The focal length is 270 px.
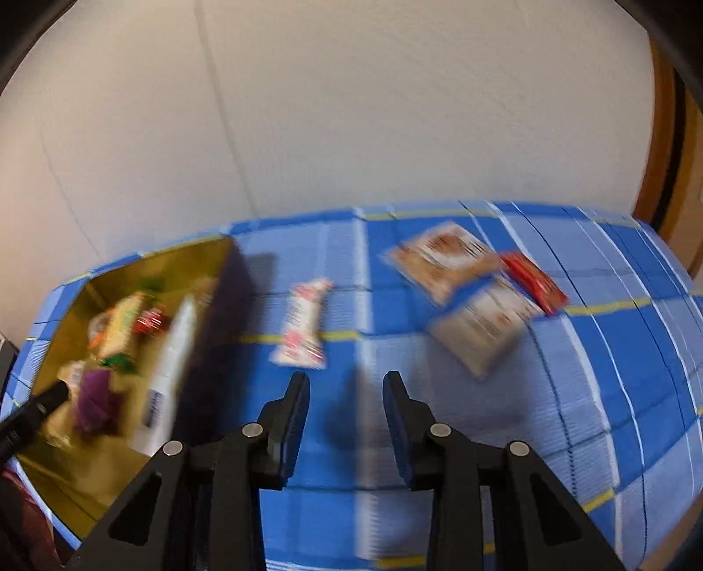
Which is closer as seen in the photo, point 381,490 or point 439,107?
point 381,490

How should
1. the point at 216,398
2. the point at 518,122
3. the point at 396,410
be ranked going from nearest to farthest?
the point at 396,410 → the point at 216,398 → the point at 518,122

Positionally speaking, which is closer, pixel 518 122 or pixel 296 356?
pixel 296 356

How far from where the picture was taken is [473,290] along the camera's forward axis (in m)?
0.205

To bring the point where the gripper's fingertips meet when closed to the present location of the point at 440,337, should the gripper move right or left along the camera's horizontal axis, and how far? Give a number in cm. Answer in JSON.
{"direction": "right", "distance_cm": 6.5}

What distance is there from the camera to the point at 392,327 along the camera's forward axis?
0.195 meters

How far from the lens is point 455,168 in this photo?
0.306 metres

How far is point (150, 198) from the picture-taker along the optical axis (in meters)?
0.312

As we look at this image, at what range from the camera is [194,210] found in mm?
341

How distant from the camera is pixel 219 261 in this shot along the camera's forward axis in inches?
7.56

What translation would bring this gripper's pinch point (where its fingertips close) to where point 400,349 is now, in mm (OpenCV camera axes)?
(36, -7, 52)

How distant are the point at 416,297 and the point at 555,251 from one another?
0.588ft

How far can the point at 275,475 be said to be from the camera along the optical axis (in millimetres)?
62

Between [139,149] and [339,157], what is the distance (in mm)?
294

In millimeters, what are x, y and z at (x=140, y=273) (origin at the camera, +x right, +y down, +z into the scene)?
(-239, -38, 244)

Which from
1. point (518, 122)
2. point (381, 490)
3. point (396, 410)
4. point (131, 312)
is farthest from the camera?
point (518, 122)

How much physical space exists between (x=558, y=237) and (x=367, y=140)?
260mm

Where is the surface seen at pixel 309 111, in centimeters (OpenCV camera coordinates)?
(-4.4, -22.9, 25.4)

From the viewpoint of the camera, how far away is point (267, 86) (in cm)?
22.5

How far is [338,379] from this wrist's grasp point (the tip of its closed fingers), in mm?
45

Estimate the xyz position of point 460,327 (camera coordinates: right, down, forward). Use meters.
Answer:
(0.078, 0.014, 0.175)

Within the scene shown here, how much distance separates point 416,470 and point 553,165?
0.451m

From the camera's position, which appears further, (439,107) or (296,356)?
(439,107)

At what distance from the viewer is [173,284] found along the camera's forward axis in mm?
259

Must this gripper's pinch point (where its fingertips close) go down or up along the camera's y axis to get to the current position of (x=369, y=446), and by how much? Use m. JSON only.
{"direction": "down", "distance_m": 0.044}

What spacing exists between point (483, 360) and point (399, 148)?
26.9cm

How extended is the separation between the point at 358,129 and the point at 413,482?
337 millimetres
